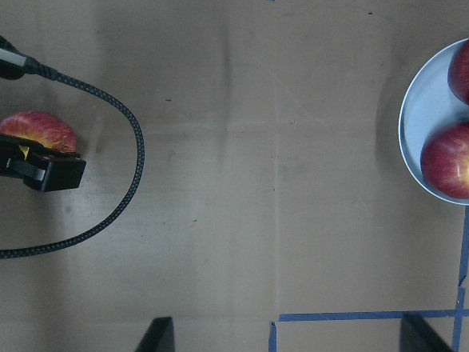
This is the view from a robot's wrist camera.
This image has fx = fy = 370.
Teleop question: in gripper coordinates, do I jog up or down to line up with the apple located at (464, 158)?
up
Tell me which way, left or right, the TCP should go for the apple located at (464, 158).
right
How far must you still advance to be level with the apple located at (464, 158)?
0.215 m
